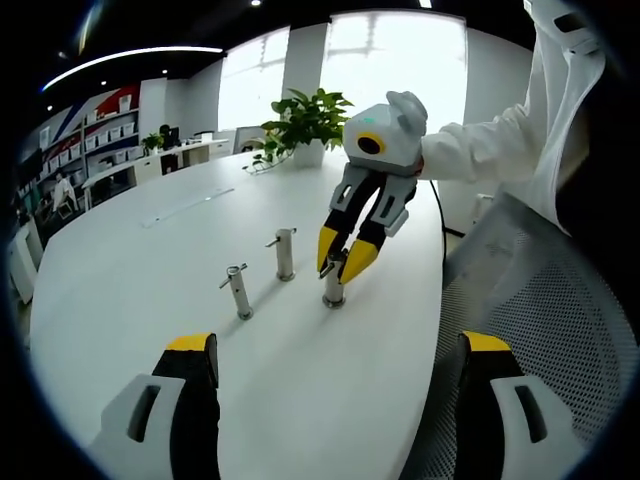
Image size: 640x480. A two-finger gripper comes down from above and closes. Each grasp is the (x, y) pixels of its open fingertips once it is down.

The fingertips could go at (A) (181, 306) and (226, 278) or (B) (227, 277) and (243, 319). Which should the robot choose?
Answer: B

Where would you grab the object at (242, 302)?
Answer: [[229, 286], [249, 302]]

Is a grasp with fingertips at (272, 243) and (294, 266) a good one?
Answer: Yes

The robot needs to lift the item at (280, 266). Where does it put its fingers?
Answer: [[261, 253], [307, 253]]

